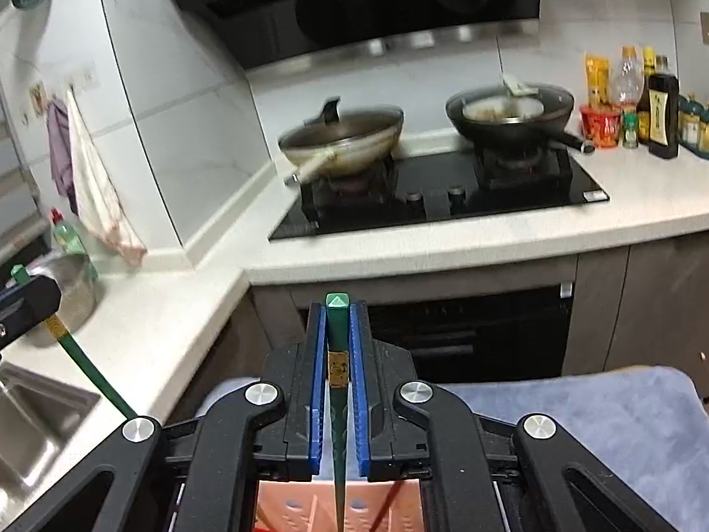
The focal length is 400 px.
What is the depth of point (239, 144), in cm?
113.4
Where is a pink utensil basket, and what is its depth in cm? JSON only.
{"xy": [299, 509], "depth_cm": 28.1}
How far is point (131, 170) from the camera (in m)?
0.77
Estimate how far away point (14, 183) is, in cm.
81.4
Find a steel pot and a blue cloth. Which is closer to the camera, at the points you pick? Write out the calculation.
Steel pot: at (335, 144), depth ≈ 86.9 cm
Blue cloth: at (645, 421), depth ≈ 31.6 cm
Compare the depths: 31.6 < 86.9
Closer: blue cloth
